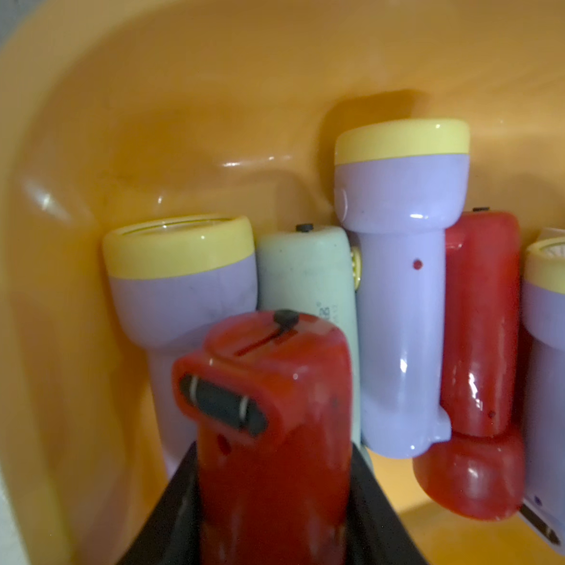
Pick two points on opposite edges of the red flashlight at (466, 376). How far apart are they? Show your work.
Real size ≈ 11.8 cm
Opposite edges: (464, 214), (469, 517)
Size in the image = √((469 - 464)² + (517 - 214)²) = 303 px
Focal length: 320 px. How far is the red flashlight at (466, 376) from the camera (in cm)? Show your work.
Distance = focal length × real size / size in the image = 320 × 11.8 / 303 = 12.5 cm
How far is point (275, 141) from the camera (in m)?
0.119
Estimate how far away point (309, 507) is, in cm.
6.6
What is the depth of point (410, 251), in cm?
11.2
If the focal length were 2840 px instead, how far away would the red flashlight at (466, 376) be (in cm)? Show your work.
Distance = focal length × real size / size in the image = 2840 × 11.8 / 303 = 110.6 cm
